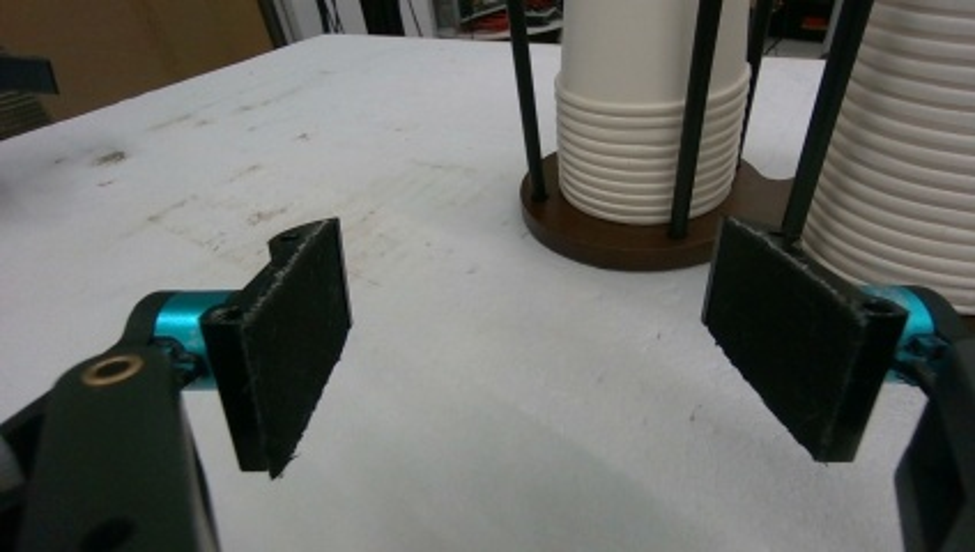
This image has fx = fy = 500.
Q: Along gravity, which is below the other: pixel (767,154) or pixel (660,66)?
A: Pixel (767,154)
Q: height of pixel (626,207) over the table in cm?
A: 1.6 cm
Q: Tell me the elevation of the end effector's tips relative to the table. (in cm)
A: 4.7 cm
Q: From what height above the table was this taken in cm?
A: 12.4 cm
